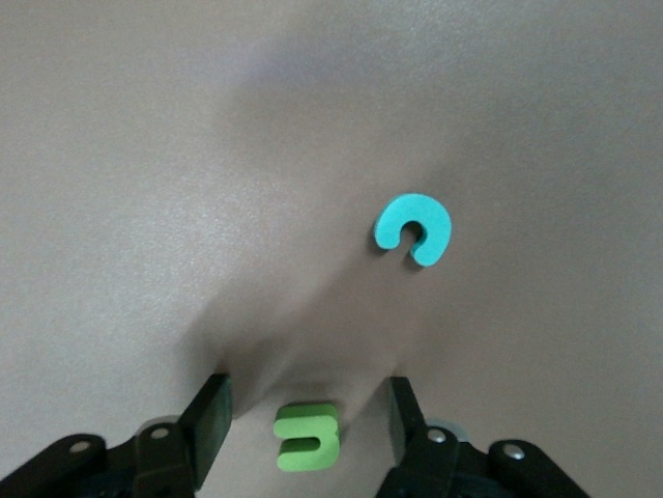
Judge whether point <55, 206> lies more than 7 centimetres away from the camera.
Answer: Yes
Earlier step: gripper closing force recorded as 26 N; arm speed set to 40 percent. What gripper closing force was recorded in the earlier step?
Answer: The recorded gripper closing force was 26 N.
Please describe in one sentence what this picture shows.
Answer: Two black gripper fingers extend over a plain greyish surface on which a curved blue piece and a green piece shaped like a letter or digit are lying.
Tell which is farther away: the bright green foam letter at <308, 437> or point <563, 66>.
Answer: bright green foam letter at <308, 437>
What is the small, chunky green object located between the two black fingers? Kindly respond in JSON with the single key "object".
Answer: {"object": "a piece shaped like a letter or digit"}
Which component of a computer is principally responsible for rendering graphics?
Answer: The graphics processing unit (GPU)
